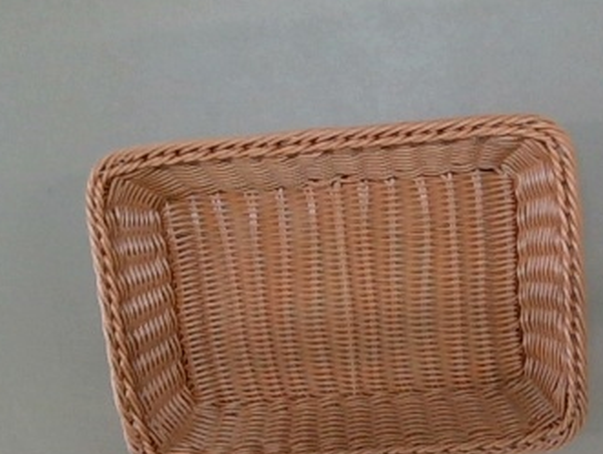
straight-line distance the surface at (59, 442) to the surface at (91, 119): 27 centimeters
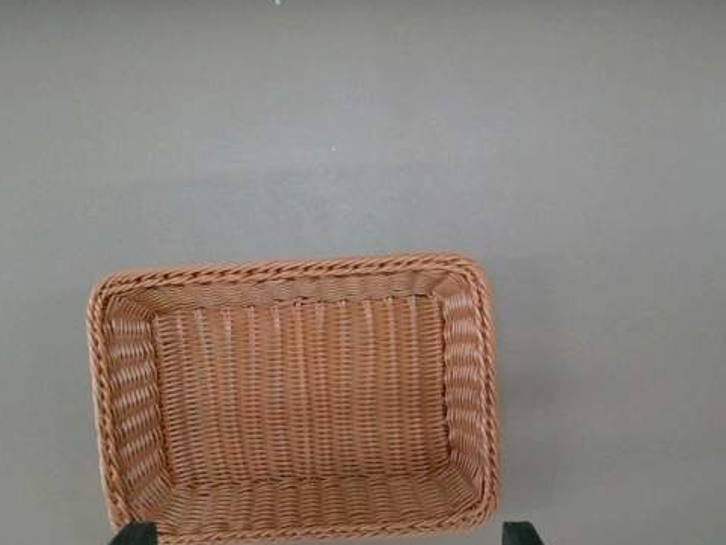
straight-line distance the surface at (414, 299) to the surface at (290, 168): 17 centimeters
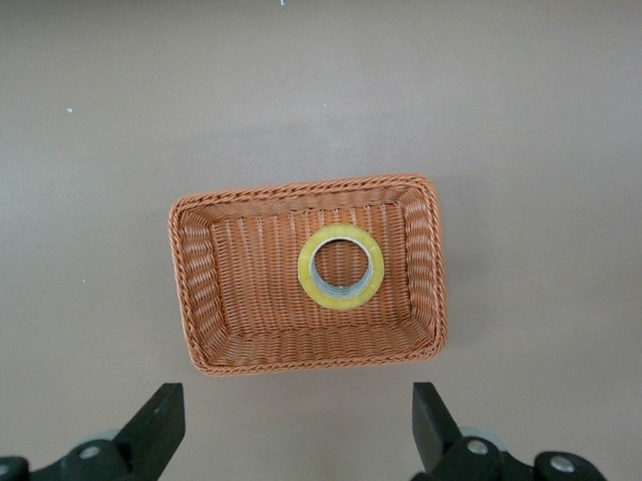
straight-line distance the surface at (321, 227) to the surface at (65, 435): 52 centimeters
